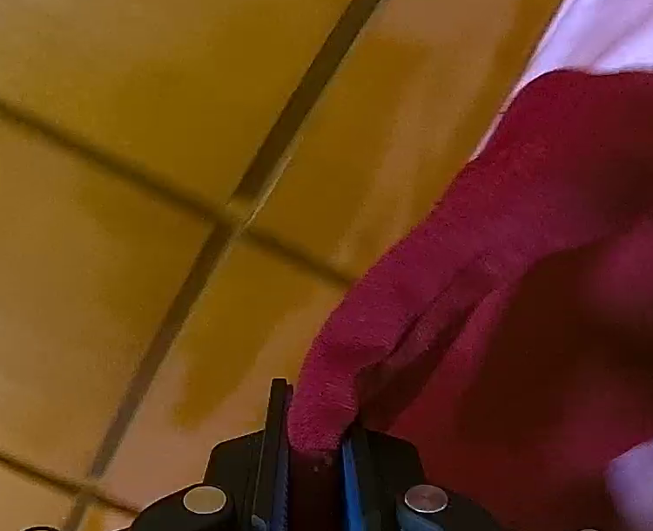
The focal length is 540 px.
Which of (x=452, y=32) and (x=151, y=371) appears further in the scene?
(x=151, y=371)

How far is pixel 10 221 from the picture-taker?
1.311ft

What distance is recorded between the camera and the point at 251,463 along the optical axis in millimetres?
86

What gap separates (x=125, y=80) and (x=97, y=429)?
1.150ft

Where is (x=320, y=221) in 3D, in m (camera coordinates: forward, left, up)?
(0.438, 0.005, 0.036)

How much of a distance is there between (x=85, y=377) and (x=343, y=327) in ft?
1.516

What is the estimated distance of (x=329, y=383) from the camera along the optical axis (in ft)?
0.300

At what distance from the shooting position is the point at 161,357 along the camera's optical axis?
1.567 ft

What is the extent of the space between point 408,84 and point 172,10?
18.5 cm

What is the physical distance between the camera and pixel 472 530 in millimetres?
66

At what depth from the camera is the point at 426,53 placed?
1.266 feet

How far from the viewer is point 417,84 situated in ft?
1.298

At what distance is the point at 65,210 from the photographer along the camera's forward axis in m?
0.404

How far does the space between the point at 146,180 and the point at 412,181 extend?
212 mm

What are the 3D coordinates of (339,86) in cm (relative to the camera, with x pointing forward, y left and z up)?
(39.0, -1.0, 13.4)

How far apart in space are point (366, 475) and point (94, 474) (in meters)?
0.566

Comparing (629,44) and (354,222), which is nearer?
(629,44)

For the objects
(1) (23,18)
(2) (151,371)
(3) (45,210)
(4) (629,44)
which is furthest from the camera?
(2) (151,371)

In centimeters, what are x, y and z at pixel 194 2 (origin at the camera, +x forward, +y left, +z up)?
(34.7, 9.4, 18.9)

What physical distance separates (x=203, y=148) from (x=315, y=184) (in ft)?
0.303

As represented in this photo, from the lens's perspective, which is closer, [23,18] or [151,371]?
[23,18]

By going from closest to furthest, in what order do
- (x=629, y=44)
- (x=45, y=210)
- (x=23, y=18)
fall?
(x=629, y=44) < (x=23, y=18) < (x=45, y=210)

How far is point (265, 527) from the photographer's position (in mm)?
71
